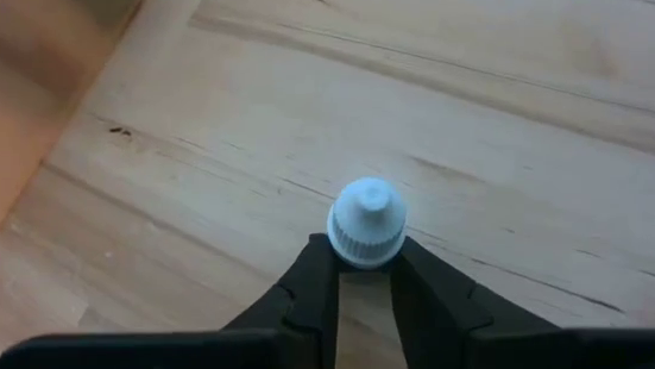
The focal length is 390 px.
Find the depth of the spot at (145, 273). 0.130m.
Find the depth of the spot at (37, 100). 0.144m.
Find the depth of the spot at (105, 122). 0.154m.
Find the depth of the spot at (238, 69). 0.147m.
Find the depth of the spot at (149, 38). 0.163m.
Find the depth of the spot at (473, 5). 0.134m.
